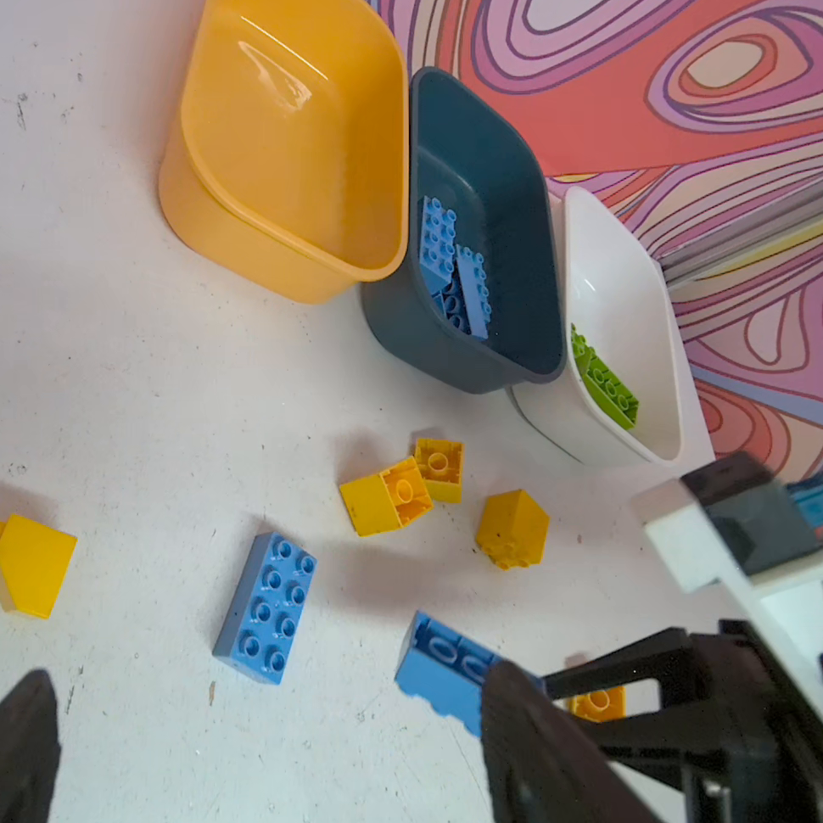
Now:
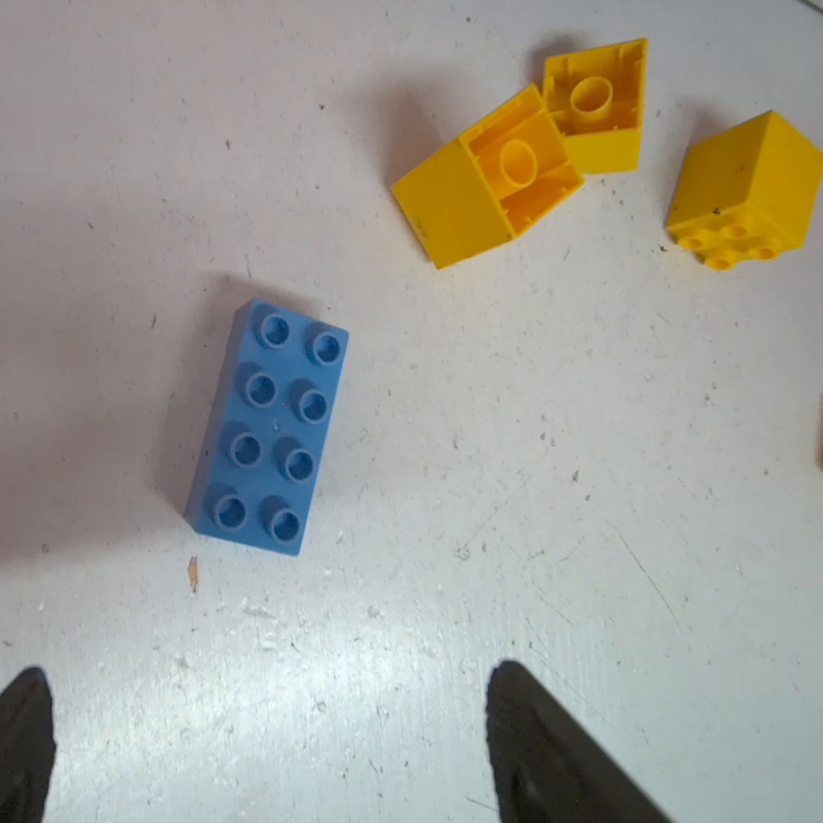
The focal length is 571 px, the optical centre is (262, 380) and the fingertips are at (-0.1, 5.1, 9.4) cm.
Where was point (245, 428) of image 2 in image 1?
[263, 600]
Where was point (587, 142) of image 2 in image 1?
[435, 485]
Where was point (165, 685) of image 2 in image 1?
[185, 766]
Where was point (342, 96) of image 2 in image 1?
[319, 434]
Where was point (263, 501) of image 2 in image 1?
[268, 645]
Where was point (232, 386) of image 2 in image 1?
[259, 576]
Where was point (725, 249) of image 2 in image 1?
[503, 557]
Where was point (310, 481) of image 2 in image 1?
[291, 641]
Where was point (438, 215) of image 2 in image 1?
[363, 507]
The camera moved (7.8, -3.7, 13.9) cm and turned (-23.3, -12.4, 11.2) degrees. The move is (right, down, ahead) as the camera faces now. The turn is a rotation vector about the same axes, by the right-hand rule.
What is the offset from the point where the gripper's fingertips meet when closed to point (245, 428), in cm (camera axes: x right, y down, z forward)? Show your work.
In image 1: (263, 600)
Lens distortion: small
With the camera's turn undone = (263, 600) rotated by (23.3, 12.4, -11.2) degrees = (405, 345)
Shift in x = 405 - 245 = 160 px
Pixels from centre = 405 - 262 = 143 px
Depth = (focal length × move right - pixels from centre × move ahead) / shift = (571 × 7.8 - 143 × 13.9) / 160 = (4453.8 - 1987.7) / 160 = 2466.1 / 160 = 15.4 cm
Right of the camera = (x - centre x) × depth / focal length = (245 - 262) × 15.4 / 571 = -0.5 cm
Down from the camera = (y - centre y) × depth / focal length = (428 - 380) × 15.4 / 571 = 1.3 cm
From the fingertips = (right, down, depth) - fingertips = (-0.5, 1.3, 15.4) - (-0.1, 5.1, 9.4) = (-0.4, -3.8, 6.0) cm
Between the fingers? no
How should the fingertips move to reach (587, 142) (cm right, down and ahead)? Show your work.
In image 1: (435, 485)
Lens distortion: small, but non-square pixels can throw off triangulation
Estimated depth ≈ 20.3 cm
Right of the camera ≈ 11.6 cm
Down from the camera ≈ -7.9 cm
From the fingertips = (right, down, depth) - fingertips = (11.6, -7.9, 20.3) - (-0.1, 5.1, 9.4) = (11.7, -13.0, 10.9) cm
Between the fingers? no
